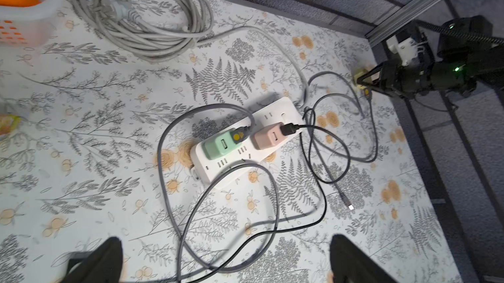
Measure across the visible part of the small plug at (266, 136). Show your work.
Actual size ≈ 4.6 cm
Endpoints: (253, 141), (282, 132)
Size in pixels = √((282 - 253)² + (141 - 132)²) = 30 px
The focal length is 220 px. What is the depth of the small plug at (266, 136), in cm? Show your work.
Depth = focal length · actual size / size in pixels = 220 · 4.6 / 30 = 33.7 cm
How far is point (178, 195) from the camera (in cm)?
32.3
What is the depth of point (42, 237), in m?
0.248
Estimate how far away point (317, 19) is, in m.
0.676
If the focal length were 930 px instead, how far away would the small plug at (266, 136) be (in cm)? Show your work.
Depth = focal length · actual size / size in pixels = 930 · 4.6 / 30 = 142.6 cm
